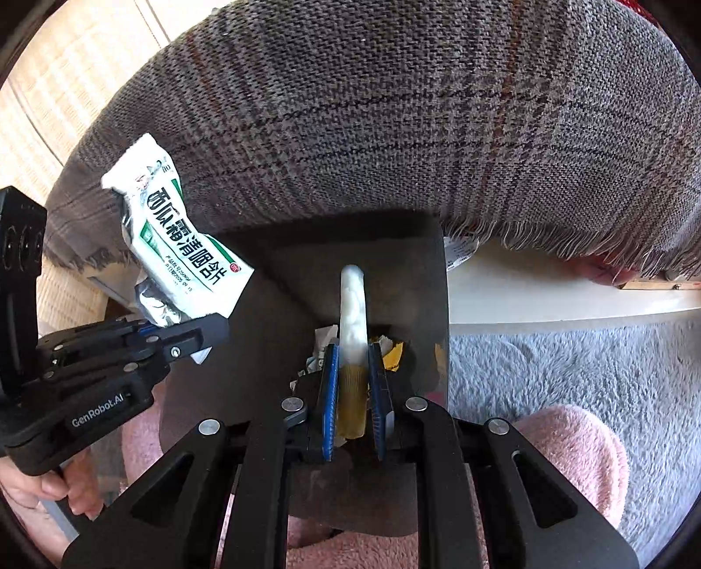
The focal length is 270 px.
Input: how far away is the grey plaid woven cloth seen at 438,110 from the camera in this shot
Round it. Use a full sentence.
Output: In this image, the depth of the grey plaid woven cloth seen at 438,110 is roughly 9cm.
